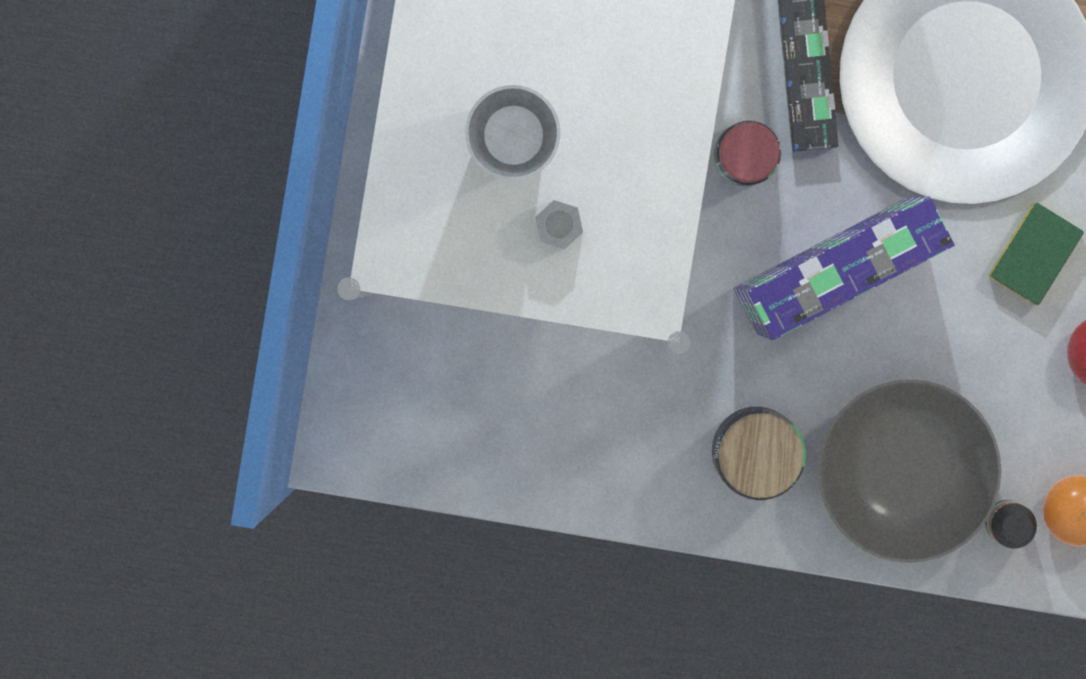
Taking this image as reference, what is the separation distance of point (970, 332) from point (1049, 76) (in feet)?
0.877

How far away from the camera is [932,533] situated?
13.153 ft

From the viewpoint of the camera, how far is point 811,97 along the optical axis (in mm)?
3984

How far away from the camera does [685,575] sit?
478.2cm

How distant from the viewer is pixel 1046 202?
4.023 metres

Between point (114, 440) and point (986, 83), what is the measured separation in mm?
1279

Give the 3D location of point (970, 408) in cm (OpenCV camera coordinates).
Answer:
(42.3, 6.8, 397.5)

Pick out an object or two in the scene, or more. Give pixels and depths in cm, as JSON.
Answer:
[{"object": "cup", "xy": [512, 132], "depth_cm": 354.1}, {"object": "sponge", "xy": [1036, 254], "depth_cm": 399.4}]

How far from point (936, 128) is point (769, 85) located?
0.172 m

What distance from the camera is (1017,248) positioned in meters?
3.994

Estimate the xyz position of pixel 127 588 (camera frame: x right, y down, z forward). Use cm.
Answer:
(-49.5, 29.7, 478.3)

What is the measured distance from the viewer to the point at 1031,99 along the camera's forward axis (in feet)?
13.177

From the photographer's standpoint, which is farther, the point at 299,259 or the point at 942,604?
the point at 942,604

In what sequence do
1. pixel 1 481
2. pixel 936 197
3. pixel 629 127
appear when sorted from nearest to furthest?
pixel 629 127
pixel 936 197
pixel 1 481

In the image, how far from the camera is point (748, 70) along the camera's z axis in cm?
402.0

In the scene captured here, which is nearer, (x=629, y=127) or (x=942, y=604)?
(x=629, y=127)

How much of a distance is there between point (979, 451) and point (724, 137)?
16.10 inches

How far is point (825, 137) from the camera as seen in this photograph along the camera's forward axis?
398.5 cm
